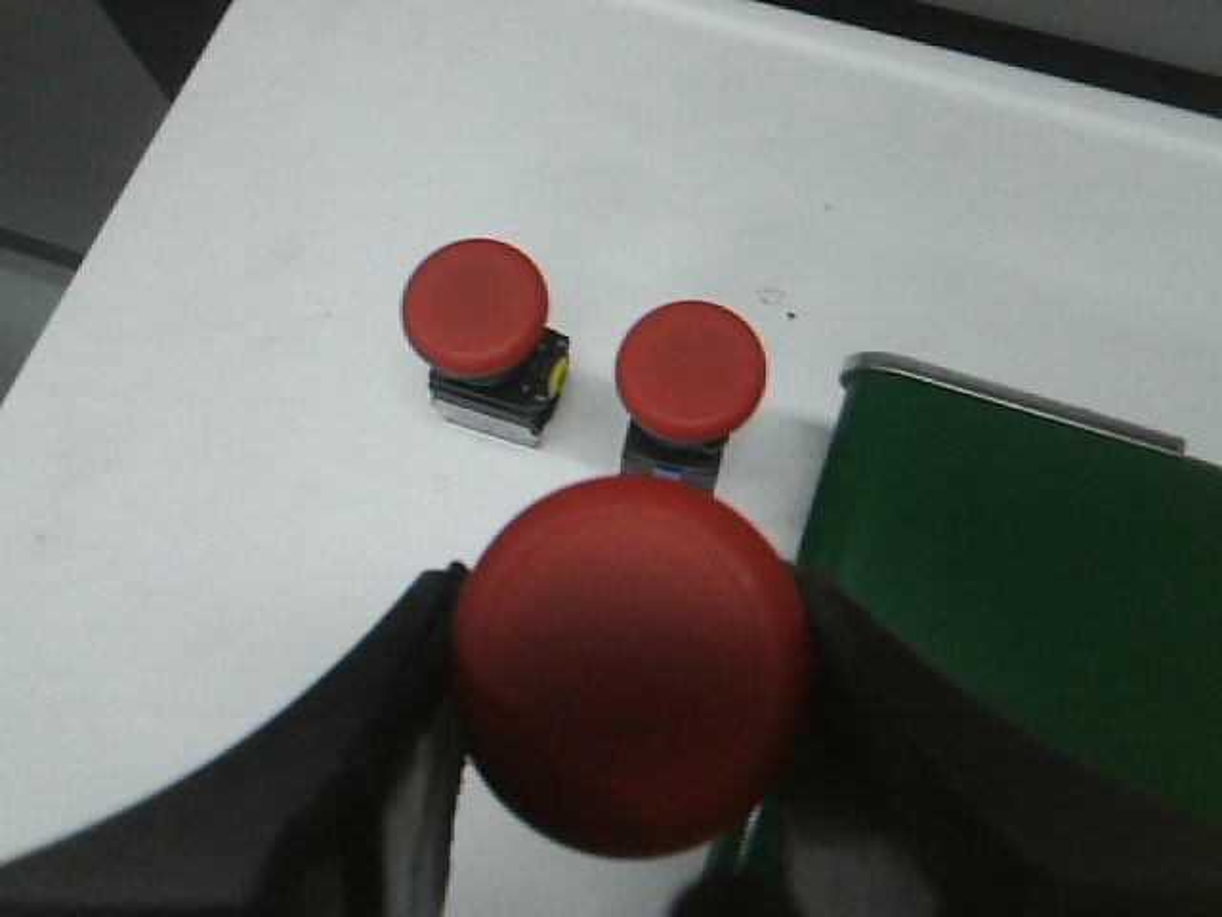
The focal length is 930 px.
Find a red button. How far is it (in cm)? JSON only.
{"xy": [478, 295], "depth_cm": 24.2}
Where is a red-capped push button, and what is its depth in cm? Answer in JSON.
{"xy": [690, 367], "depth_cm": 23.4}
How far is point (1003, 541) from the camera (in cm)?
22.5
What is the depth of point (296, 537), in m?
0.298
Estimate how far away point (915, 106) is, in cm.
34.4
